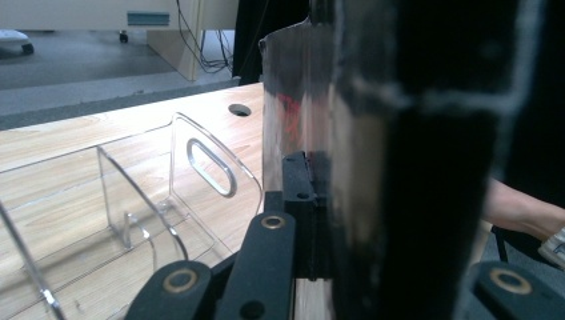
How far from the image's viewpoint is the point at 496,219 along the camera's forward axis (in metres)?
0.459

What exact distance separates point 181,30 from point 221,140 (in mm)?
1393

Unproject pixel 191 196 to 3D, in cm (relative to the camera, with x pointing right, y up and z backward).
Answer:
(-13.1, -5.2, -41.1)

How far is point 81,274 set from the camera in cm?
29.6

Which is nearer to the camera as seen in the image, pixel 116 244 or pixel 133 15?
pixel 116 244

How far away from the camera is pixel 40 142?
16.26 inches

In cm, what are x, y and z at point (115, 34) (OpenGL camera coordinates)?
(-121.8, 91.6, -208.4)

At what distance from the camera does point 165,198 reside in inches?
15.66

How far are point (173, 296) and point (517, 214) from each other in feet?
1.788

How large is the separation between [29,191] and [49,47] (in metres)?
1.987

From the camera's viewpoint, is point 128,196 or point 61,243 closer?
point 128,196

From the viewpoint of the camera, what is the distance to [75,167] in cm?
27.2

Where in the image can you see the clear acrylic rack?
(153, 200)

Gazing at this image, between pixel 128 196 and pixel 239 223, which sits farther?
pixel 239 223

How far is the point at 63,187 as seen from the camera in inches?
10.74

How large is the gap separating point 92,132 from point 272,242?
0.493 meters

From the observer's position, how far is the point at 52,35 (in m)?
1.815

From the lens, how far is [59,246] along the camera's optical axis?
310 millimetres
